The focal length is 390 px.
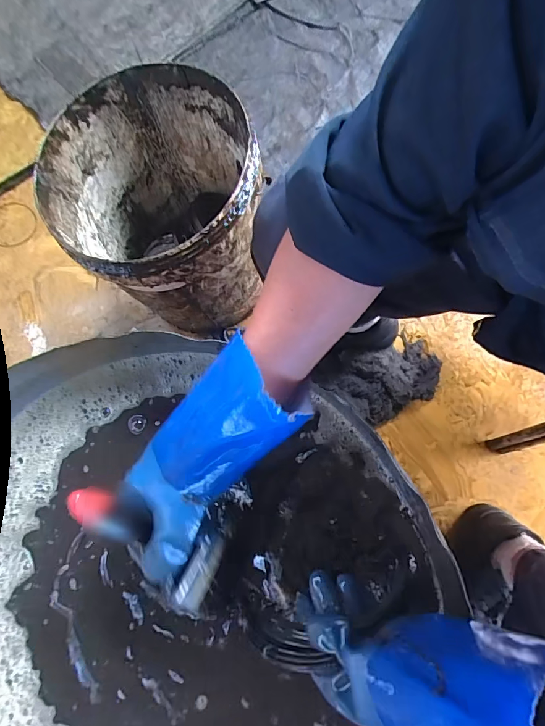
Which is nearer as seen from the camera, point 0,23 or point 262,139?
point 262,139

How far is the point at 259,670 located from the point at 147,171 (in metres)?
0.75

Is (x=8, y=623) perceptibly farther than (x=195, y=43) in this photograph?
No

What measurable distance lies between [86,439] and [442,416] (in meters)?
0.58

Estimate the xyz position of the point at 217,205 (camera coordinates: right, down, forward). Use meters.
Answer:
(-0.101, -0.287, 0.718)

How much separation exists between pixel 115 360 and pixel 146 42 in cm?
86.7

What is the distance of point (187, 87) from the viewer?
57.3 centimetres

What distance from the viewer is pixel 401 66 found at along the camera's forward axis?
0.745ft

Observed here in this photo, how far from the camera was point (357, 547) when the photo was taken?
403 millimetres

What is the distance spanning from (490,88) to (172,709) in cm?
53.4

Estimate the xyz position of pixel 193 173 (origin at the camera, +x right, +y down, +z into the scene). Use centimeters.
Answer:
(-14.7, -35.1, 72.8)

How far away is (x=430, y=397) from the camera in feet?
2.34

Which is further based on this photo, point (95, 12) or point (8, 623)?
point (95, 12)

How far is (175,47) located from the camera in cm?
87.2

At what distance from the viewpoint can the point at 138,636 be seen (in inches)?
15.72

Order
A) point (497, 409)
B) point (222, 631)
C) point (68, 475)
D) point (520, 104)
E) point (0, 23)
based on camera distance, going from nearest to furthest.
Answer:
1. point (520, 104)
2. point (222, 631)
3. point (68, 475)
4. point (497, 409)
5. point (0, 23)

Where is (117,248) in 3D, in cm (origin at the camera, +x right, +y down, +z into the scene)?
(-28.3, -20.8, 71.6)

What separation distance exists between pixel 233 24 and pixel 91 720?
1.19 metres

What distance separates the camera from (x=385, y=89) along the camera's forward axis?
233 mm

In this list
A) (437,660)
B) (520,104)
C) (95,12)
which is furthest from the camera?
(95,12)

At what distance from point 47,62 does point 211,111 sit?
696 millimetres

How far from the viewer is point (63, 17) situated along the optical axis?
0.99 metres

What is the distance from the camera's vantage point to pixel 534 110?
0.17 m
